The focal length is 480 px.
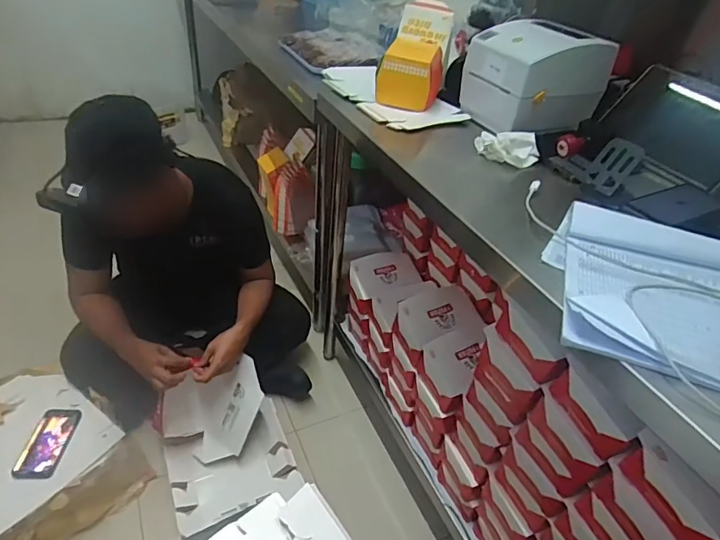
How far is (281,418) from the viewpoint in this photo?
1280 millimetres

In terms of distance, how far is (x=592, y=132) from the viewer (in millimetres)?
862

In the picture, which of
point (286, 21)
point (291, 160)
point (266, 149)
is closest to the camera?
point (291, 160)

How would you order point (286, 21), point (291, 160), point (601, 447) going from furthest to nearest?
point (286, 21)
point (291, 160)
point (601, 447)

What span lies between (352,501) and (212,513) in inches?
12.91

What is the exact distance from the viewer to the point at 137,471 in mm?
1130

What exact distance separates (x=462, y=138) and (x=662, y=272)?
15.87 inches

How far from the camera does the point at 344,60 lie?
3.849 ft

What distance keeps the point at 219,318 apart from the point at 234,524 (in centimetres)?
82.7

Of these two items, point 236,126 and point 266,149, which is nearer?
point 266,149

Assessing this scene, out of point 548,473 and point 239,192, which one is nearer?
point 548,473

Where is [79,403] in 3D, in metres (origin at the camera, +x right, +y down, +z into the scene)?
(-0.662, 0.314, 1.114)

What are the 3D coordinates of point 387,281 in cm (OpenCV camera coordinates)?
(7.0, 2.9, 120.5)

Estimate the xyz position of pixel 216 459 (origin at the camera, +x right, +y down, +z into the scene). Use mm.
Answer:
(-354, 467, 1165)

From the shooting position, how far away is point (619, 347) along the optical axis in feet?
1.503

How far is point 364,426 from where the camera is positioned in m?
1.323

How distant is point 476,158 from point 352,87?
328 millimetres

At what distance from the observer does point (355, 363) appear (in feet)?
4.299

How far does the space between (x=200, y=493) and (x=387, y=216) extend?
1041mm

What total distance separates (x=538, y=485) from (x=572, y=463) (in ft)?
0.356

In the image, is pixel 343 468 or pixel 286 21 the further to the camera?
pixel 286 21

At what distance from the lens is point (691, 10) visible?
3.975 feet

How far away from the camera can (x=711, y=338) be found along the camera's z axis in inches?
18.98
